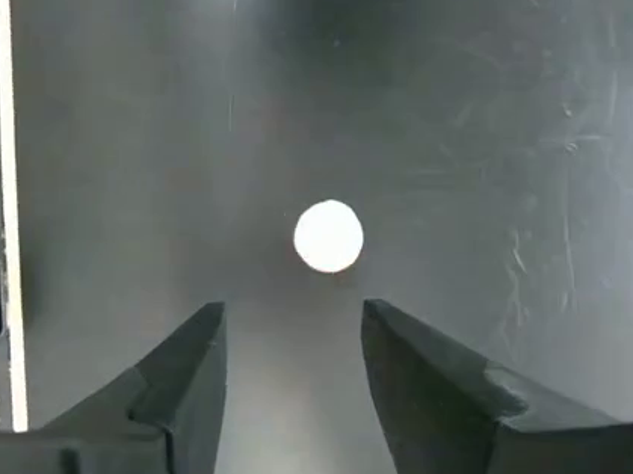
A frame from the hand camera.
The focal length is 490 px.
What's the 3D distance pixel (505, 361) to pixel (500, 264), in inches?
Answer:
It's about 2.0 inches.
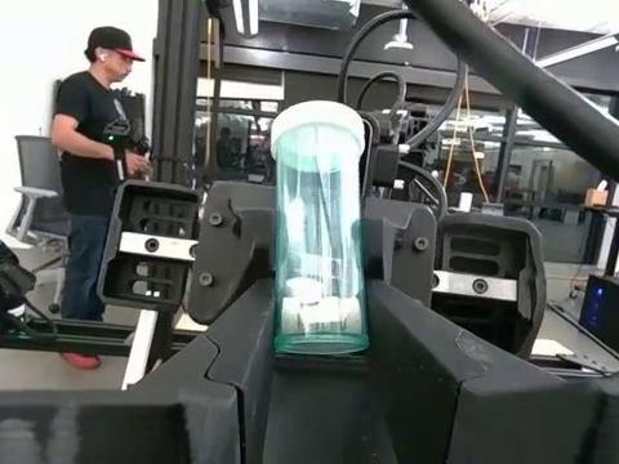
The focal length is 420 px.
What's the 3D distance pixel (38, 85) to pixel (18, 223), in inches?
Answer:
It's about 56.3 inches.
